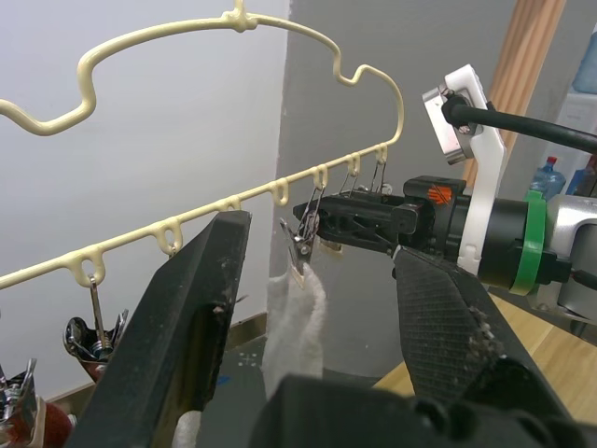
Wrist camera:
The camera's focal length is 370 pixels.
Input: From the camera's point of view, how much farther is the surface at (x=42, y=267) than the surface at (x=465, y=346)? Report lengths in m.
Output: It's 0.067 meters farther away.
Input: Estimate how far the surface at (x=42, y=267) lies from the surface at (x=413, y=378) in the physical scene. Report lengths in m.
Output: Roughly 0.134 meters.
Input: depth check: the surface at (x=574, y=392) beyond the surface at (x=436, y=315)?
Output: yes
Input: Which one is closer to the lens, the surface at (x=413, y=378) or the surface at (x=475, y=82), in this image?
Output: The surface at (x=413, y=378) is in front.
Input: how far away is the surface at (x=449, y=226) from the camera in this shot
Report lengths in m.
Output: 0.190 meters or so.
